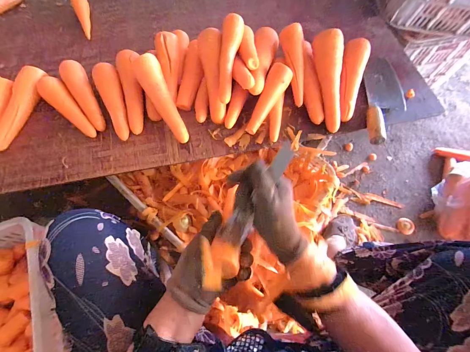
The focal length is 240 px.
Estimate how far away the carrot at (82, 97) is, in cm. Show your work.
Edges: (62, 61), (105, 128)
Actual size across the view: about 17.9 cm
Size in the image = sqrt((105 - 62)^2 + (128 - 61)^2) = 80 px
Distance from the camera = focal length * actual size / size in the image = 240 * 17.9 / 80 = 53.7 cm
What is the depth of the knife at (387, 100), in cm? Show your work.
Edges: (376, 57), (382, 143)
Actual size across the view: about 19.3 cm
Size in the image = sqrt((382 - 376)^2 + (143 - 57)^2) = 86 px
Distance from the camera = focal length * actual size / size in the image = 240 * 19.3 / 86 = 53.9 cm
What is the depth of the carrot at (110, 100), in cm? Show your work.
Edges: (96, 63), (128, 138)
Actual size across the view: about 17.6 cm
Size in the image = sqrt((128 - 96)^2 + (138 - 63)^2) = 82 px
Distance from the camera = focal length * actual size / size in the image = 240 * 17.6 / 82 = 51.5 cm
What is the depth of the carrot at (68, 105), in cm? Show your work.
Edges: (40, 78), (96, 135)
Actual size across the view: about 17.2 cm
Size in the image = sqrt((96 - 40)^2 + (135 - 78)^2) = 80 px
Distance from the camera = focal length * actual size / size in the image = 240 * 17.2 / 80 = 51.6 cm
